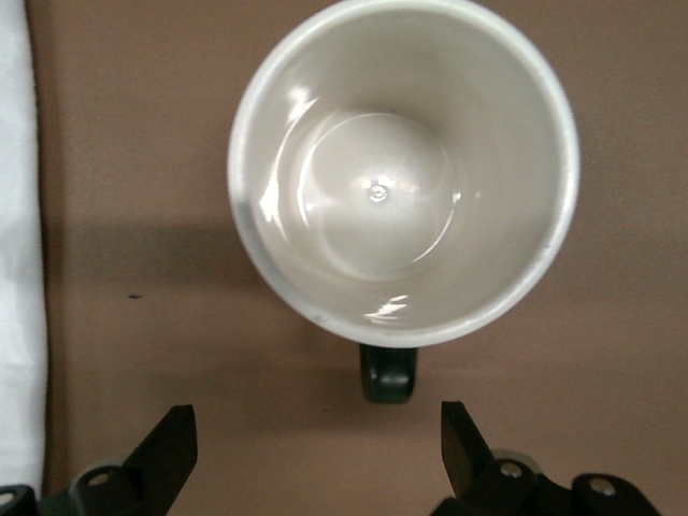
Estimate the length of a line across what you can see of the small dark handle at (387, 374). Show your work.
Actual span ≈ 2.0 cm
Edge pixels: (361, 373), (415, 377)
Apparent span = √((415 − 361)² + (377 − 373)²) = 54 px
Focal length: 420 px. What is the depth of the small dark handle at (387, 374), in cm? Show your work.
Distance = focal length × actual span ÷ apparent span = 420 × 2.0 ÷ 54 = 15.6 cm
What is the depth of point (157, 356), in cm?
20.6
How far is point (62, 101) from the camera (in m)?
0.195
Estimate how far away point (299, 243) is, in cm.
17.9
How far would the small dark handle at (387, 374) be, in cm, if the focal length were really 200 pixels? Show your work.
Distance = focal length × actual span ÷ apparent span = 200 × 2.0 ÷ 54 = 7.4 cm
